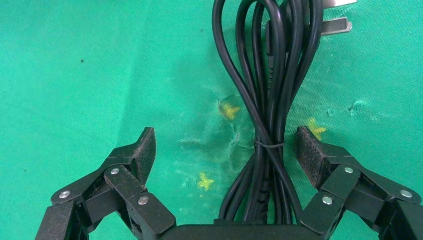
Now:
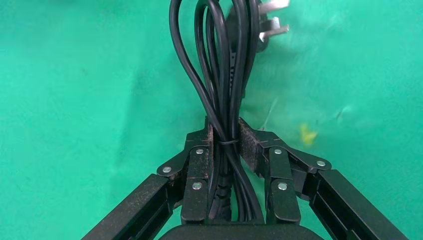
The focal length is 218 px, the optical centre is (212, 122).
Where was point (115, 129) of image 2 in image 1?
[112, 121]
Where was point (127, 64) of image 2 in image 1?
[123, 52]
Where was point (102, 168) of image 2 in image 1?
[99, 162]
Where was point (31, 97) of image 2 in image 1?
[26, 89]
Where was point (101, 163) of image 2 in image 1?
[98, 157]
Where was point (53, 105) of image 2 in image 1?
[48, 96]
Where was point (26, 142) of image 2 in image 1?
[22, 135]
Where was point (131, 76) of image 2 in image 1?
[127, 64]
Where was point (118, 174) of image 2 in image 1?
hidden
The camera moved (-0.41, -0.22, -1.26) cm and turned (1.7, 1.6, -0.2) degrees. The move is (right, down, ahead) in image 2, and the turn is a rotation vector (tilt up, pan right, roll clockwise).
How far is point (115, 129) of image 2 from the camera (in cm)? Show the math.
Same point in image 1: (112, 121)
Lens distortion: small
With the camera's turn undone = (112, 121) rotated by (-1.7, -1.6, 0.2) degrees = (104, 127)
Parallax in x = 104 - 115 = -11 px
Pixels from centre = 104 - 212 = -108 px
Depth = (focal length × move right - pixels from centre × move ahead) / parallax = (218 × (-0.41) - (-108) × (-1.26)) / (-11) = (-89.38 - 136.08) / (-11) = -225.46 / (-11) = 20.5 cm
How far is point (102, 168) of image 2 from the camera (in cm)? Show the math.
Same point in image 1: (99, 162)
Lens distortion: small
With the camera's turn undone = (99, 162) rotated by (-1.7, -1.6, 0.2) degrees = (90, 169)
Parallax in x = 90 - 102 = -12 px
Pixels from centre = 90 - 212 = -122 px
Depth = (focal length × move right - pixels from centre × move ahead) / parallax = (218 × (-0.41) - (-122) × (-1.26)) / (-12) = (-89.38 - 153.72) / (-12) = -243.1 / (-12) = 20.3 cm
